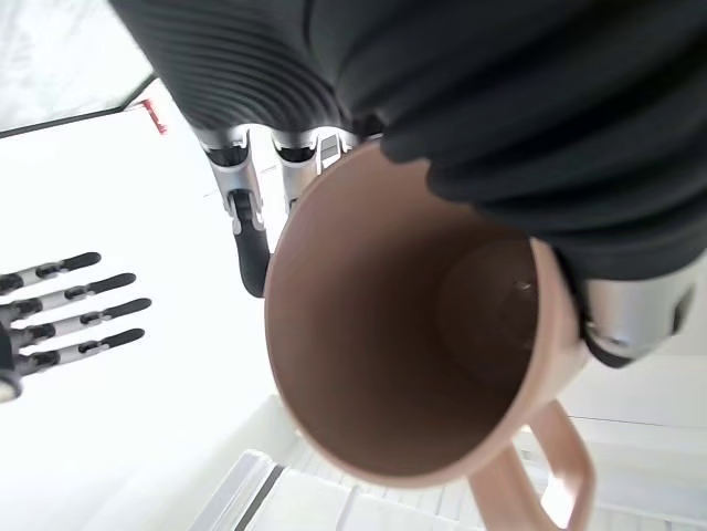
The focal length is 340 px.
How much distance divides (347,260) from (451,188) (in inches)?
2.69

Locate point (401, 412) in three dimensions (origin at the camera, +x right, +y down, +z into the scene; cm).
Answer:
(1.5, 4.4, 12.0)

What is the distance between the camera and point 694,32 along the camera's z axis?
0.04 m

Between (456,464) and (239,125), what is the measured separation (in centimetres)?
10.1

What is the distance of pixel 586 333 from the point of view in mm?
82

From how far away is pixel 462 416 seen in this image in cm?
12.0

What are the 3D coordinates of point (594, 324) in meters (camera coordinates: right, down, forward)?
(0.054, 0.008, 0.077)

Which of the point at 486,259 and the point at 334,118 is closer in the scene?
the point at 334,118

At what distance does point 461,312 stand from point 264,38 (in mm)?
123

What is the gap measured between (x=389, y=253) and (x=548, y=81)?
0.09 meters

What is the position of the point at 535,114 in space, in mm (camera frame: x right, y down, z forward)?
(25, -24, 48)

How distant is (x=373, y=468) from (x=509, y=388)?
0.07m

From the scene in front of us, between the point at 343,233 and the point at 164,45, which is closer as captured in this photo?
the point at 164,45

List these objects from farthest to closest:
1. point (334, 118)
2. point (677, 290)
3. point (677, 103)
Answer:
point (334, 118) > point (677, 290) > point (677, 103)

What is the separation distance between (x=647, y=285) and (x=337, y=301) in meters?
0.09

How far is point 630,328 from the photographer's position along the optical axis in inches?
2.85

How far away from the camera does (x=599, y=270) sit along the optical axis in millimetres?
65

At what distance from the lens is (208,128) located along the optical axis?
3.68 inches

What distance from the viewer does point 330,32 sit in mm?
52

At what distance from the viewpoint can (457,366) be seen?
0.15 meters

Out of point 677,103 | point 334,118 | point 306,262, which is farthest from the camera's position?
point 306,262

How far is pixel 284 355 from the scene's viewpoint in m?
0.11
